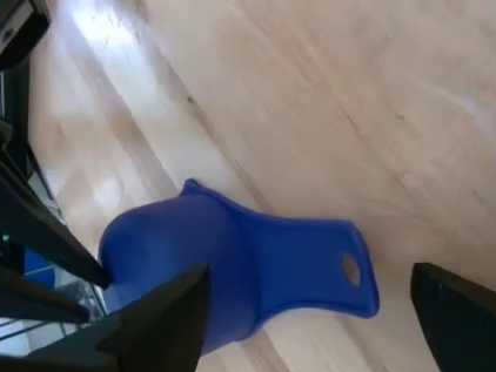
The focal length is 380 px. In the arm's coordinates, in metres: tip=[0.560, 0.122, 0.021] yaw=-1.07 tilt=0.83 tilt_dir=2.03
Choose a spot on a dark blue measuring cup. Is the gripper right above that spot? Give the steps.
Dark blue measuring cup: pixel (276, 257)
Where the gripper would land: (337, 265)
Offset right in the picture ≈ -0.027 m
Offset up in the picture ≈ -0.006 m (measured parallel to the ground, though from here the point appears above the landing spot)
Picture right, in the arm's axes = (cos(yaw), sin(yaw)) = (cos(-1.07), sin(-1.07)) = (0.480, -0.877)
Picture up, in the arm's axes = (-sin(yaw), cos(yaw)) = (0.877, 0.480)
Move = offset right * picture right + offset up * picture up = -0.027 * (0.480, -0.877) + (-0.006) * (0.877, 0.480) = (-0.018, 0.021) m
New position = tip + move = (0.560, 0.122) + (-0.018, 0.021) = (0.542, 0.143) m
Distance to move = sqrt((-0.018)^2 + 0.021^2) = 0.028 m
Lined up (within 0.02 m)? 0.028 >= 0.02, so no
